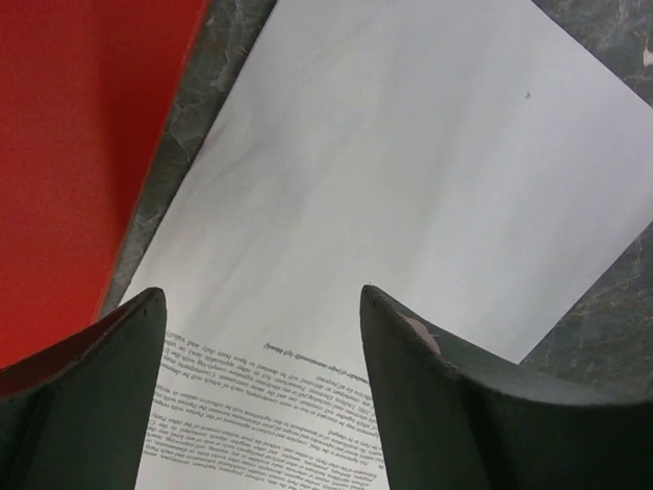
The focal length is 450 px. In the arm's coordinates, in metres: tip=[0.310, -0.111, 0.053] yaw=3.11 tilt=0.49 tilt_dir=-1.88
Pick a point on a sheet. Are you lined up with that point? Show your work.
Sheet: at (438, 164)
Where the gripper would land: (246, 243)
Error right in the image: about 0.081 m
Error up in the image: about 0.031 m
Image right, in the arm's axes = (cos(yaw), sin(yaw)) = (cos(3.11), sin(3.11)) = (-1.000, 0.032)
Image up, in the arm's axes = (-sin(yaw), cos(yaw)) = (-0.032, -1.000)
Move = error right * image right + error up * image up = 0.081 * (-1.000, 0.032) + 0.031 * (-0.032, -1.000) = (-0.082, -0.028) m
New position = tip + move = (0.310, -0.111) + (-0.082, -0.028) = (0.228, -0.139) m
Length of the move = sqrt((-0.082)^2 + (-0.028)^2) = 0.087 m
Lined up (within 0.02 m)? 0.087 >= 0.02, so no
